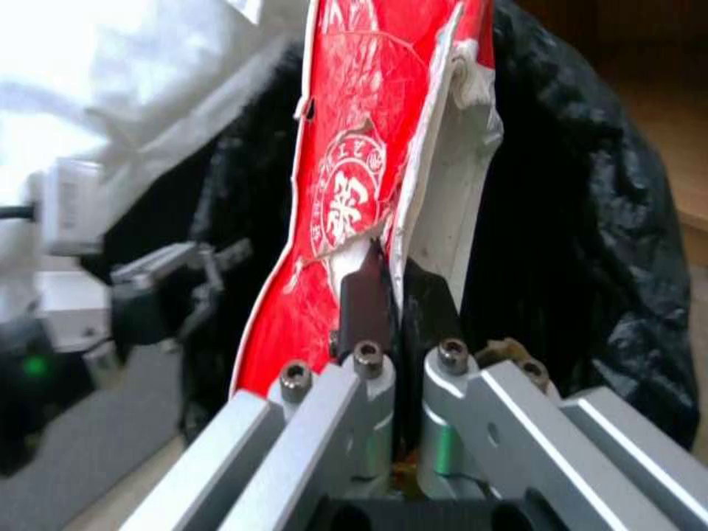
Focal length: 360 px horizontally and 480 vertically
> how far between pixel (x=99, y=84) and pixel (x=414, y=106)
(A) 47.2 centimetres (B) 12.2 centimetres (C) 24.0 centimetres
(A) 47.2 centimetres
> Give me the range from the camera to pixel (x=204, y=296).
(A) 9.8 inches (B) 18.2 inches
(A) 9.8 inches
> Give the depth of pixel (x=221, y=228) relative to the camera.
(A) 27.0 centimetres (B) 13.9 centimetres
(A) 27.0 centimetres
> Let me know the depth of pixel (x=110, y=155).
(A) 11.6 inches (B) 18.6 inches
(B) 18.6 inches
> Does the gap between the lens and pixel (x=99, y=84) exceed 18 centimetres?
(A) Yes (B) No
(A) Yes
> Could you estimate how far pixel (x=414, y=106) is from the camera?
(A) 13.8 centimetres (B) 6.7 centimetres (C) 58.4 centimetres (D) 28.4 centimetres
(A) 13.8 centimetres
